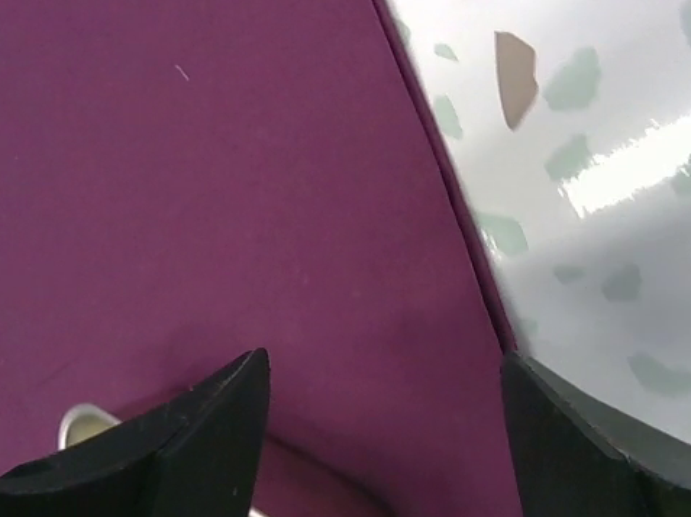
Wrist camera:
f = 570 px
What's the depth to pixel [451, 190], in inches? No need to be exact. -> 7 inches, roughly.
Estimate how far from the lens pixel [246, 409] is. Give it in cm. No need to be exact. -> That's 13 centimetres.
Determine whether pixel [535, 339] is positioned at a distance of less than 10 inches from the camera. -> yes
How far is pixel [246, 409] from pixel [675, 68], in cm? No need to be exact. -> Roughly 13 centimetres in a straight line.
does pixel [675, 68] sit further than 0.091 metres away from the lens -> yes
